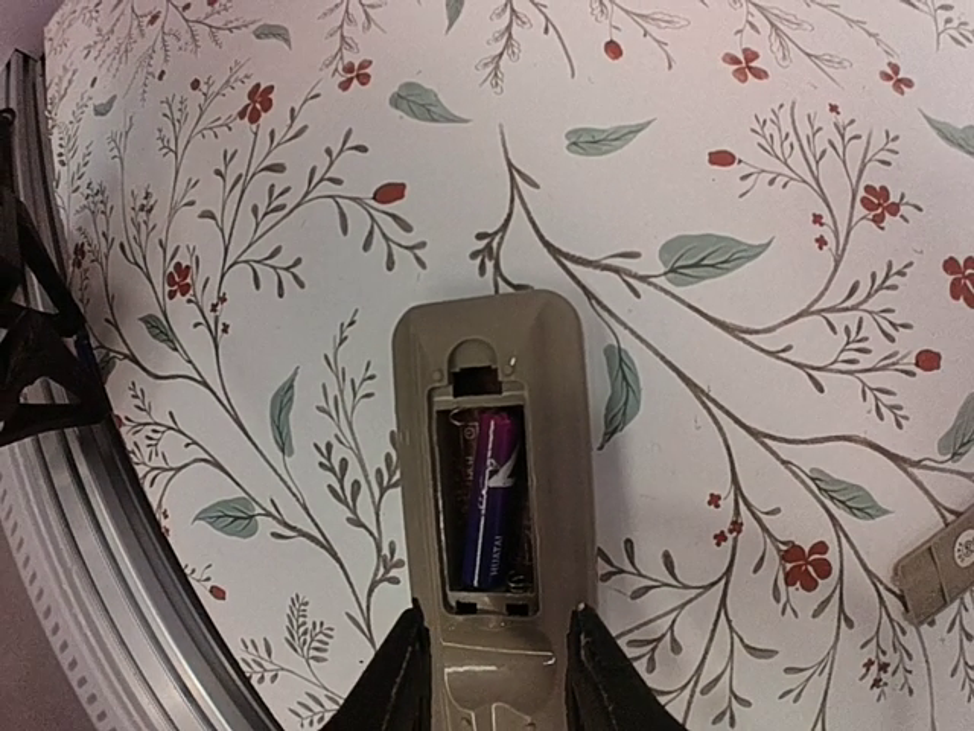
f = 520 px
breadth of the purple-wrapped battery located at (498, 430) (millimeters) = 11
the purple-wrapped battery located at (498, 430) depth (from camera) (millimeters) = 120
